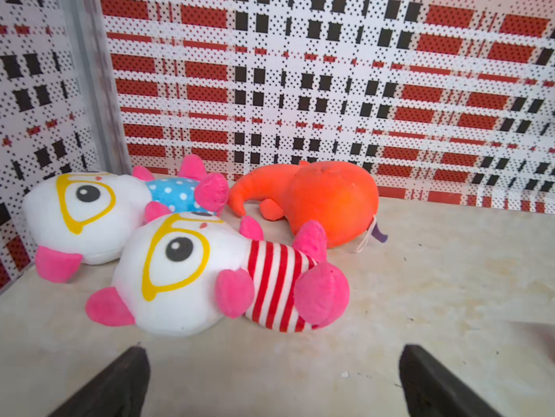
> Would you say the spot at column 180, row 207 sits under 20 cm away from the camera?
Nope
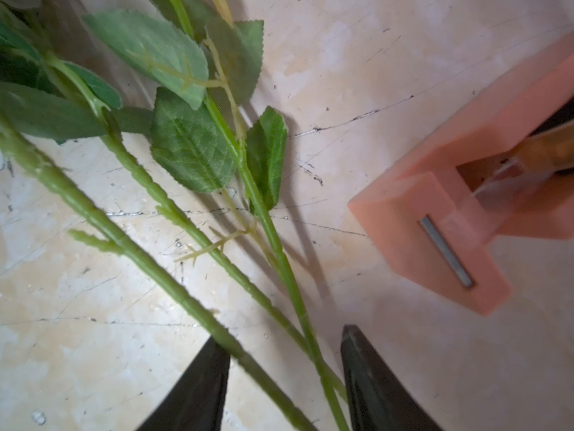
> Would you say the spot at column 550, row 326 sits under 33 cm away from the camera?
Yep
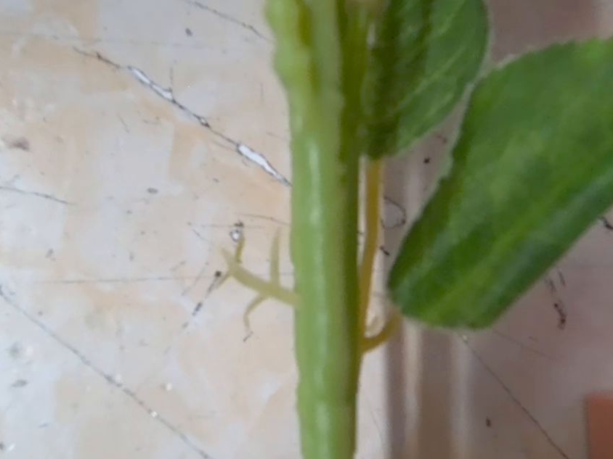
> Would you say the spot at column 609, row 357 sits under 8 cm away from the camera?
Nope
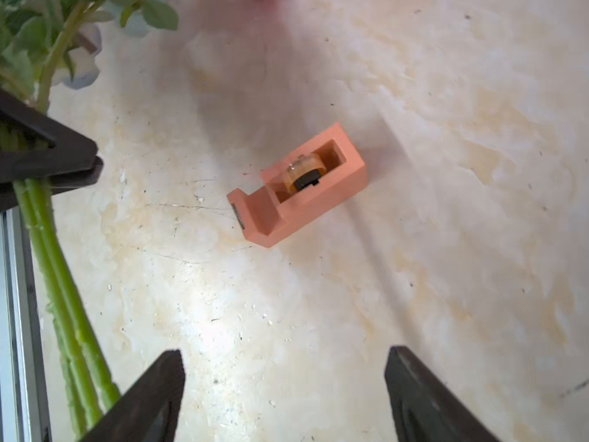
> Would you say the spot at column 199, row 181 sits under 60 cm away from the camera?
Yep
